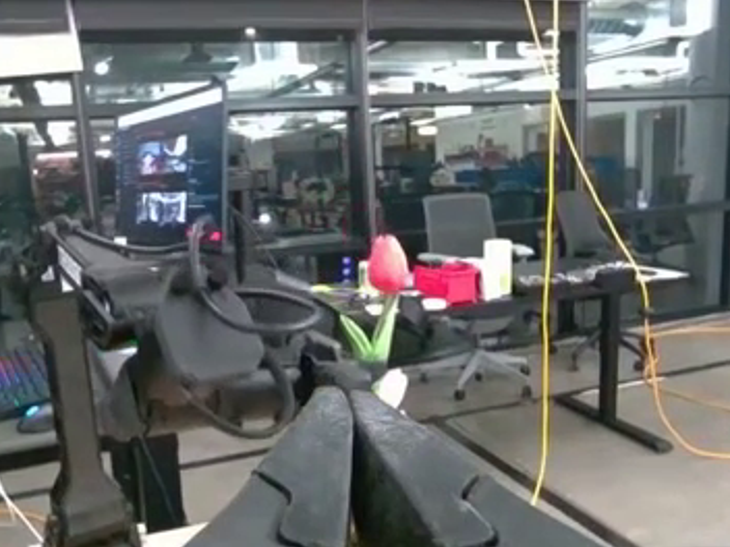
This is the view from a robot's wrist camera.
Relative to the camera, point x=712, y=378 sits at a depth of 4109 mm.
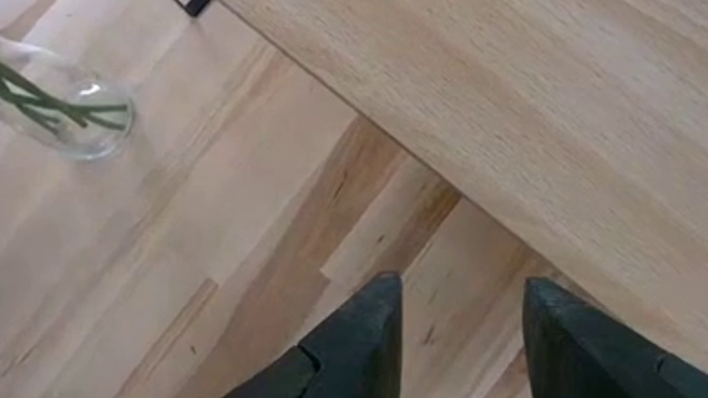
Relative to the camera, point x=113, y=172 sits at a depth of 413 mm.
